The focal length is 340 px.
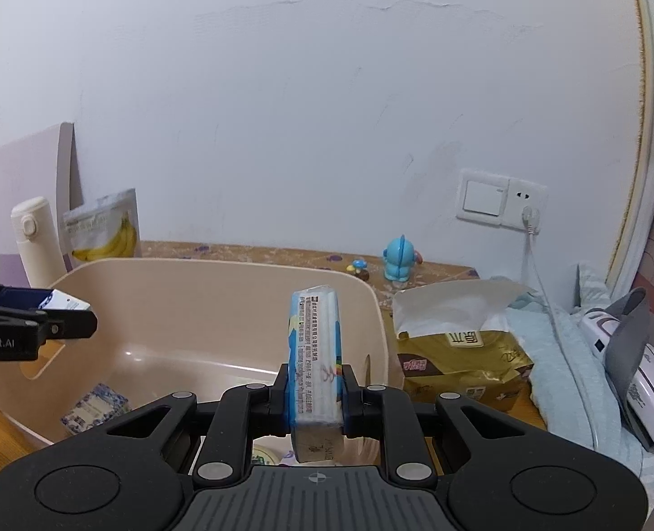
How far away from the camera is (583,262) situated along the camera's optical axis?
0.552 metres

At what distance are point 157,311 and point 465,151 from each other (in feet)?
1.668

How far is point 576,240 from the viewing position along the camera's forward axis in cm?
53.7

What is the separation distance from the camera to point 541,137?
472 mm

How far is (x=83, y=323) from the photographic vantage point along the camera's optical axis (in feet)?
0.572

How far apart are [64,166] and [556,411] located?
93.4cm

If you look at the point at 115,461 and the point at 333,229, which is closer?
the point at 115,461

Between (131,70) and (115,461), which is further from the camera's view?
(131,70)

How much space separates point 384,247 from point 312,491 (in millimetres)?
564

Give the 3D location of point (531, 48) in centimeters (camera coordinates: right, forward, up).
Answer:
(34.6, 40.6, 37.8)

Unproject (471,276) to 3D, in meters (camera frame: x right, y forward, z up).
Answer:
(0.252, 0.550, -0.016)

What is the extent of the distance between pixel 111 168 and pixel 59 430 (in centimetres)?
55.2

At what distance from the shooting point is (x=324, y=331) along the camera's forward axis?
0.120 metres

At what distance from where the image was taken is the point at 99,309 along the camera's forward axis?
0.993 feet

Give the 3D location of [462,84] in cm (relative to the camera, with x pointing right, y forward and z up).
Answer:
(22.0, 46.0, 29.9)

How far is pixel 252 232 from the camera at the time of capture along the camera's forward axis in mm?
615

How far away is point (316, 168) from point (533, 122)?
39.3 centimetres

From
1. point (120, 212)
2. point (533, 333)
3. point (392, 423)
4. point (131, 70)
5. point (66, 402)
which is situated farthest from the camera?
point (131, 70)

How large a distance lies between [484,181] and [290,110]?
0.345m

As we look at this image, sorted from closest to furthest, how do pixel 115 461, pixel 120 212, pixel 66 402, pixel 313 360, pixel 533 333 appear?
1. pixel 115 461
2. pixel 313 360
3. pixel 66 402
4. pixel 533 333
5. pixel 120 212

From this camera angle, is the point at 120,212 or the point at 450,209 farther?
the point at 450,209

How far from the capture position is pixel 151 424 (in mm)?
72

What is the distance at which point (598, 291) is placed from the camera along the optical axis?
1.714 feet
